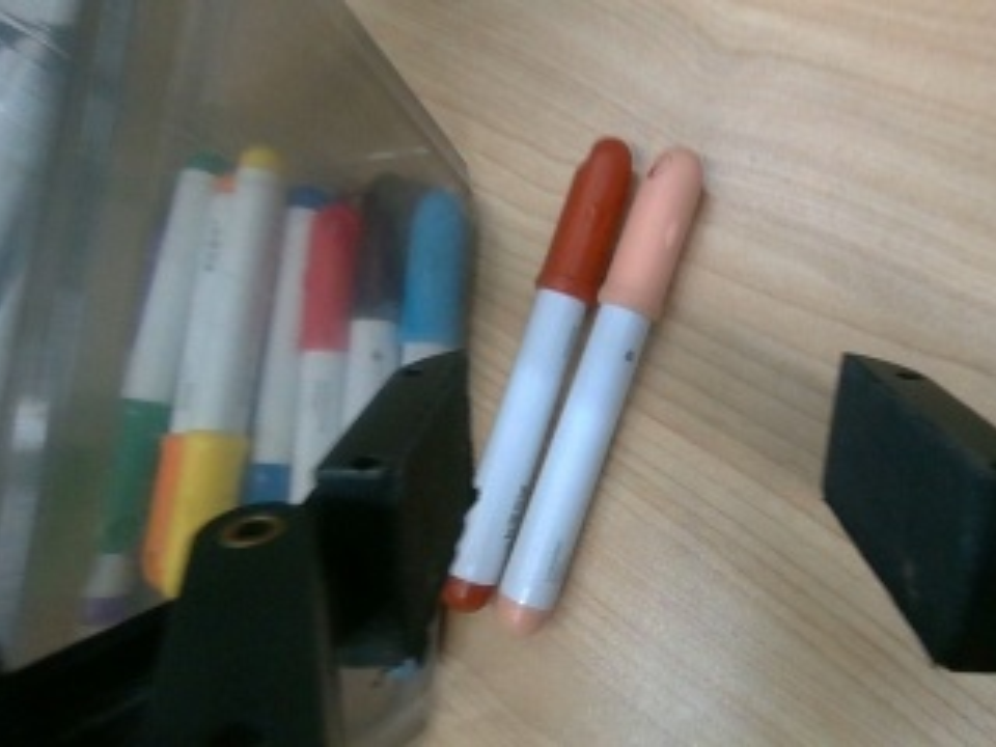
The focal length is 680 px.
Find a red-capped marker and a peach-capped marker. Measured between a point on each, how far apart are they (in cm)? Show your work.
Red-capped marker: at (536, 362), depth ≈ 18.5 cm
Peach-capped marker: at (602, 375), depth ≈ 17.7 cm
Difference across the image ≈ 1.8 cm
Depth difference = 18.5 - 17.7 = 0.8 cm
Distance = √(difference across the image² + depth difference²) = √(1.8² + 0.8²) = 2.0 cm
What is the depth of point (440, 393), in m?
0.089
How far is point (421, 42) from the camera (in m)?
0.234
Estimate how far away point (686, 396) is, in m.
0.183
